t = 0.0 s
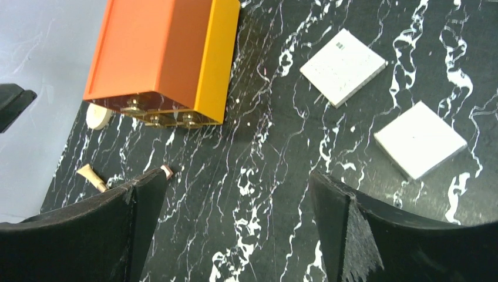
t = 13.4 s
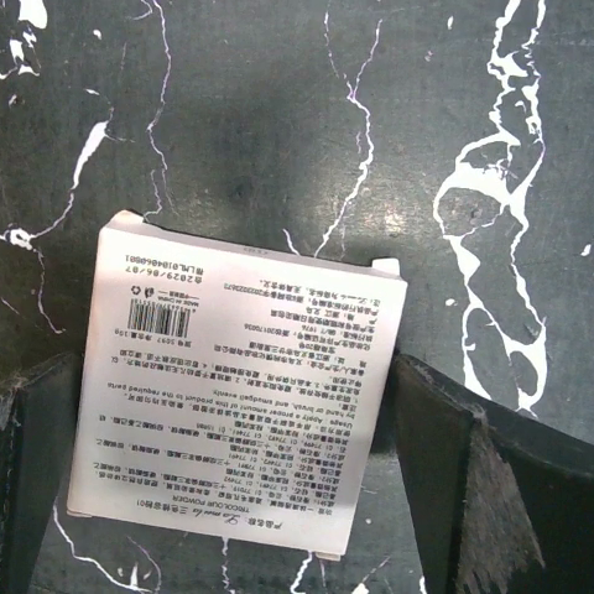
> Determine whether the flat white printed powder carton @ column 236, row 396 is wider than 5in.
No
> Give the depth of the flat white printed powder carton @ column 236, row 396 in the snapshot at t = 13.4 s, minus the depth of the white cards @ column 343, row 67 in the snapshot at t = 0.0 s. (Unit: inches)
-7.7in
